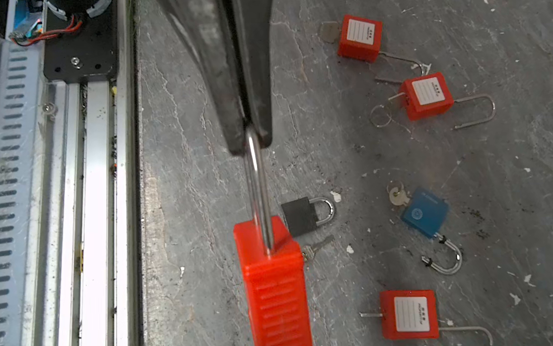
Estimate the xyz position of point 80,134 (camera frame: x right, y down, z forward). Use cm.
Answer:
(-20.0, -3.6, 36.6)

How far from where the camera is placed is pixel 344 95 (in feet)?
1.265

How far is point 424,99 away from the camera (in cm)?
36.2

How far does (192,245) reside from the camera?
0.326 metres

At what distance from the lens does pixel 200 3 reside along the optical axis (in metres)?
0.097

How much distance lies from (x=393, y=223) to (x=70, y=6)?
39.4cm

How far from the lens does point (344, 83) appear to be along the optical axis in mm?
390

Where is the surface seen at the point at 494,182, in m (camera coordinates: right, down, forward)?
(0.235, 0.010, 0.354)

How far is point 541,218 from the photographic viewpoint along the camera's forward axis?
342 millimetres

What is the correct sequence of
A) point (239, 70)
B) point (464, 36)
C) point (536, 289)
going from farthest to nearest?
point (464, 36), point (536, 289), point (239, 70)

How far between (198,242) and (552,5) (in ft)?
1.708

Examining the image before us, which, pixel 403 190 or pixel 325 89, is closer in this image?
pixel 403 190

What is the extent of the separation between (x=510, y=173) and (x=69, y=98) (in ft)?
1.566

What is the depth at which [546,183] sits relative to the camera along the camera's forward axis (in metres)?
0.355

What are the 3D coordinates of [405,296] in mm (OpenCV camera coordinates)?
(116, 105, 294)

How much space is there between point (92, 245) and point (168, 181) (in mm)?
87

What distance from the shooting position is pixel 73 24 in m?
0.386

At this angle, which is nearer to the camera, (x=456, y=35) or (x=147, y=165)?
(x=147, y=165)

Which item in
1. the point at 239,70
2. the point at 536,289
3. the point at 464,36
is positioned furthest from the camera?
the point at 464,36

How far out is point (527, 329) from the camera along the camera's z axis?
30.5 cm

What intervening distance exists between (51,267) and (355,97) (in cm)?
34.0

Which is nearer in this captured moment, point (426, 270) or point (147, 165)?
point (426, 270)

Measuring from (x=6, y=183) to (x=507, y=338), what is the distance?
497mm
